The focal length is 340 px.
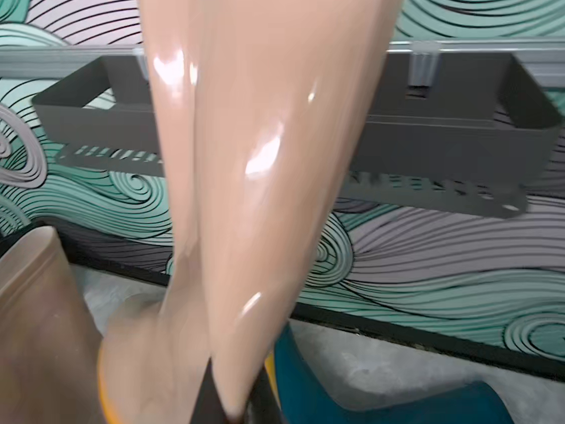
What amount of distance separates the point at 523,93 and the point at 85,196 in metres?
0.62

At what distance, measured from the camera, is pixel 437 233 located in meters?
0.47

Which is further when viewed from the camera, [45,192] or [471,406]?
[45,192]

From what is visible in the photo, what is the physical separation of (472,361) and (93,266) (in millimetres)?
668

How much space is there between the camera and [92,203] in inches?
22.92

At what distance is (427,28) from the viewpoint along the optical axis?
12.55 inches

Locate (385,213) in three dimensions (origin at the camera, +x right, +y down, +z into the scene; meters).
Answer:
(0.128, 0.000, 0.467)

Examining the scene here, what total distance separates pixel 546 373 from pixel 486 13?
0.47 meters

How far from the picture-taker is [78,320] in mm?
360

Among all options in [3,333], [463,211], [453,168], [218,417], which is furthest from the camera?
[3,333]

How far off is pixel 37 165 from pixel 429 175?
62.9 centimetres

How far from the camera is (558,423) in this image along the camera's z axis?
1.598 feet

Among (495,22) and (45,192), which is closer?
(495,22)

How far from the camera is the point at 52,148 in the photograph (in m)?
0.52

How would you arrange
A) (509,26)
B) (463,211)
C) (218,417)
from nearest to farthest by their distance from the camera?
(218,417) → (463,211) → (509,26)

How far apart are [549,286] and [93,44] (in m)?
0.63

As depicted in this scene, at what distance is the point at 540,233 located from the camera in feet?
1.44

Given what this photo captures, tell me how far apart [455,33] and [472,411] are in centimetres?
35.2

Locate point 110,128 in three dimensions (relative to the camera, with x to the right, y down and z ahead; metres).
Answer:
(-0.147, -0.066, 0.265)

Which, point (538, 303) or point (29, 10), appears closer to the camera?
point (29, 10)

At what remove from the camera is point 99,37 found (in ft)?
1.22

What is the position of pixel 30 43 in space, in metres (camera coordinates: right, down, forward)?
(-0.340, -0.211, 0.392)

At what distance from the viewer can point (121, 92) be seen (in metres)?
0.37
